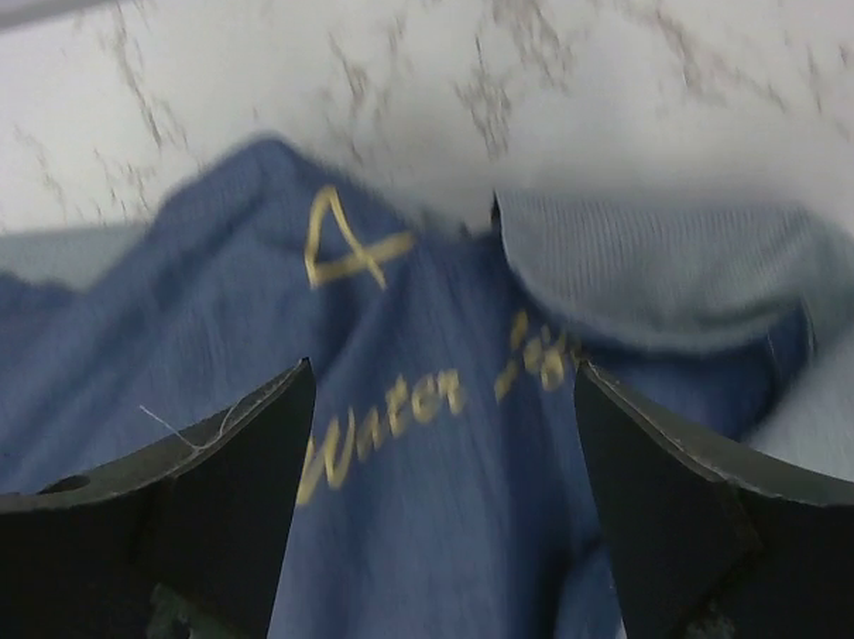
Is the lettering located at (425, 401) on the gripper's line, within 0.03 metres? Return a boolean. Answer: false
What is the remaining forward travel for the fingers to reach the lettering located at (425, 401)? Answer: 1.2 inches
